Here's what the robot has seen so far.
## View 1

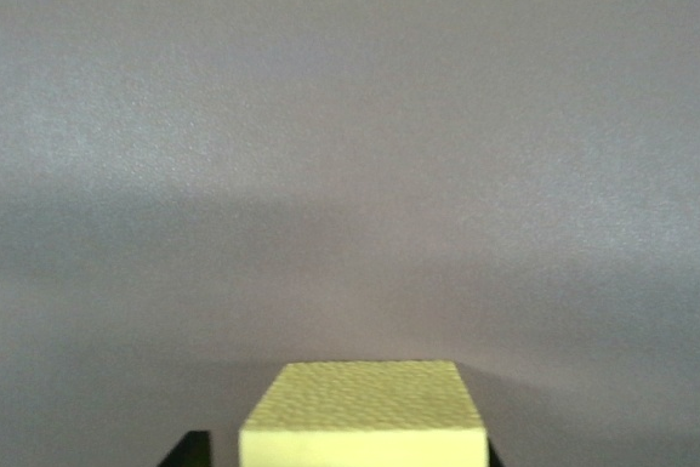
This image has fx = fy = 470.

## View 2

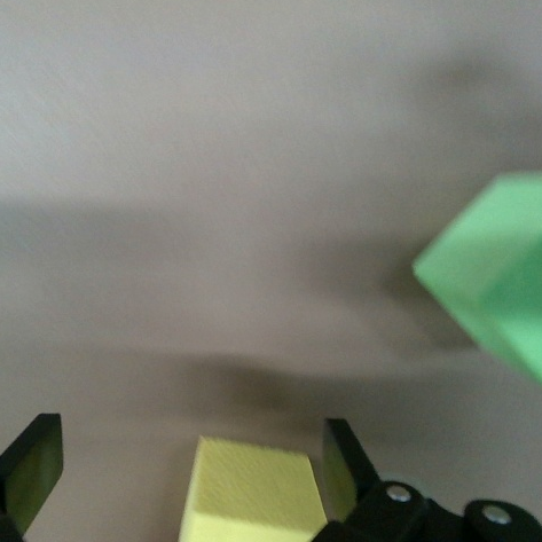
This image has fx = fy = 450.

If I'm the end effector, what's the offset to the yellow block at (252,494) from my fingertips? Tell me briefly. 2.4 centimeters to the right, 3.6 centimeters down and 2.4 centimeters forward, relative to the hand.
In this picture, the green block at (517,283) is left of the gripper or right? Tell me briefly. Easy: right.
